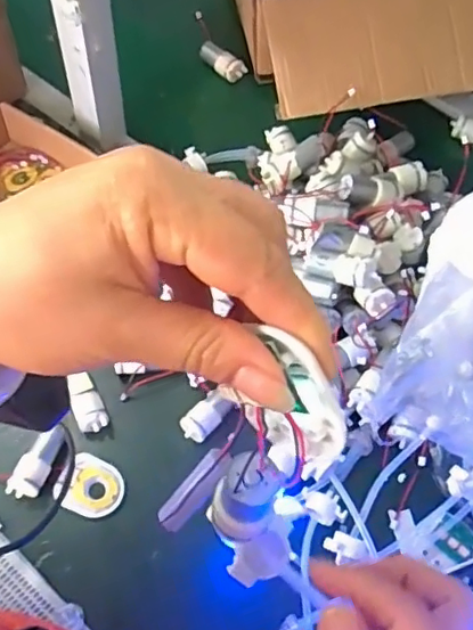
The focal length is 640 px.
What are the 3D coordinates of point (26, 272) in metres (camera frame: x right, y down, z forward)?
(-0.059, -0.011, 0.177)

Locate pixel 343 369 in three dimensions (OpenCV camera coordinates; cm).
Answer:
(9.5, 5.1, 58.4)

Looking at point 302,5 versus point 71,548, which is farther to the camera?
point 302,5

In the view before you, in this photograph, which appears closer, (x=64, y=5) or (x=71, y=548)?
(x=71, y=548)

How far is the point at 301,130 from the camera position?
0.725 m

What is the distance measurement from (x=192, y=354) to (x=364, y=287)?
393 mm

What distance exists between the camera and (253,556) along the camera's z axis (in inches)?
13.21

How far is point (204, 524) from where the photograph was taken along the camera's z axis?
1.785 ft

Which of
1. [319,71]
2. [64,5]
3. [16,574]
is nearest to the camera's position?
[16,574]

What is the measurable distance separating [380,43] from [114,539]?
0.591 meters

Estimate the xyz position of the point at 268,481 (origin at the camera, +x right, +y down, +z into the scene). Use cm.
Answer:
(1.3, 7.3, 28.0)

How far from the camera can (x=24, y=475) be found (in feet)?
1.770

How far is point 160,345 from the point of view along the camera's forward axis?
18.9cm

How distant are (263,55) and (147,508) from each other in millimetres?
557

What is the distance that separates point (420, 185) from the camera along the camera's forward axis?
677mm

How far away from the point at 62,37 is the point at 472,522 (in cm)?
58.3

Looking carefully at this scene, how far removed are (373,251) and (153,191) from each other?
426mm

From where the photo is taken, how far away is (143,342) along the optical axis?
188 mm

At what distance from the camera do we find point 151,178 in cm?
17.8

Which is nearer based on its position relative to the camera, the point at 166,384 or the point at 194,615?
the point at 194,615

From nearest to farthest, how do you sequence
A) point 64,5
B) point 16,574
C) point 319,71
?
point 16,574, point 64,5, point 319,71

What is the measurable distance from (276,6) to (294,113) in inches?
4.94

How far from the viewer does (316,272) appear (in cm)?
58.2
